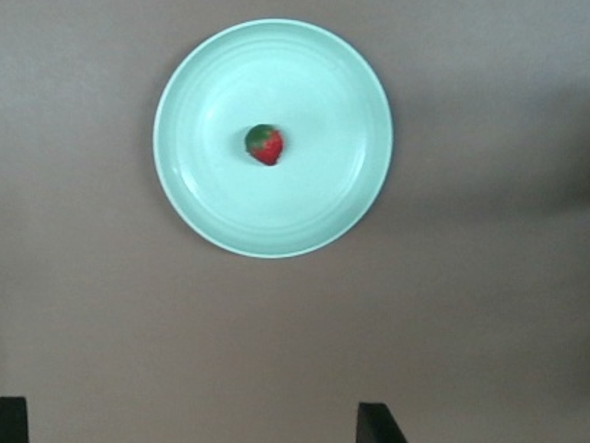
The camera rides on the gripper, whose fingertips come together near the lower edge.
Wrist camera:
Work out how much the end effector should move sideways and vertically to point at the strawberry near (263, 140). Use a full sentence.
Depth aside, aligning with the strawberry near (263, 140) needs a move of 3.8 cm to the right and 10.3 cm up.
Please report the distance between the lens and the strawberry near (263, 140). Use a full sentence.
From the viewpoint of this photo, the strawberry near (263, 140) is 45.7 cm away.
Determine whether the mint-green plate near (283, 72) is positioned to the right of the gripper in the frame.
Yes.
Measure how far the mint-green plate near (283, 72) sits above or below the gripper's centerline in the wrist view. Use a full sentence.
Measured in the wrist cam image, the mint-green plate near (283, 72)'s vertical distance from the end effector's aim line is 16.1 cm up.
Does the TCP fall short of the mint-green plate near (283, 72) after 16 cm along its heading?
Yes.
